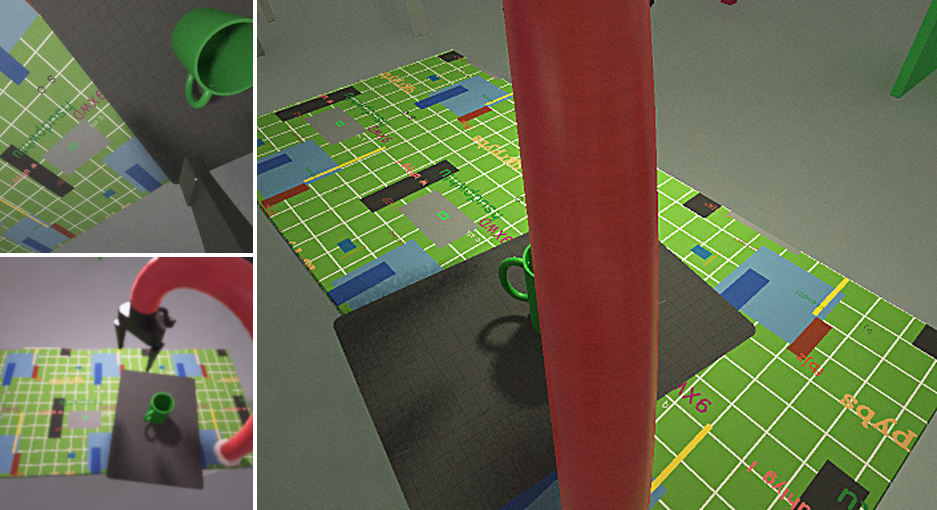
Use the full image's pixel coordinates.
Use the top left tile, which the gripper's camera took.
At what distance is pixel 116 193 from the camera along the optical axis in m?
0.489

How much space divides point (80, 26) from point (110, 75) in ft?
0.264

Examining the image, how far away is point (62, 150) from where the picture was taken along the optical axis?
423 millimetres

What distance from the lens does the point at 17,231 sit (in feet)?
1.808

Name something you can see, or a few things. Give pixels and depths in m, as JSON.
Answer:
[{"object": "mug", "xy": [222, 53], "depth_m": 0.325}]

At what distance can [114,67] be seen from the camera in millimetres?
343

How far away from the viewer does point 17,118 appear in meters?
0.382

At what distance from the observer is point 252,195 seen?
1.460 meters

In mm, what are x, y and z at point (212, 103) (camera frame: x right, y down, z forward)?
(136, -37, 384)

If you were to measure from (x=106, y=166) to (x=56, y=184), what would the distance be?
0.119 meters

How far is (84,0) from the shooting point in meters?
0.294

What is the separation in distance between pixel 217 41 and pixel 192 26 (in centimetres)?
8.0

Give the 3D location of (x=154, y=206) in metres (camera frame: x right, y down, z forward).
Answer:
(0.175, 0.510, 1.489)

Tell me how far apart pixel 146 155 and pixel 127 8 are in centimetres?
25.2

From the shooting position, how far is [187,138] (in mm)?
419
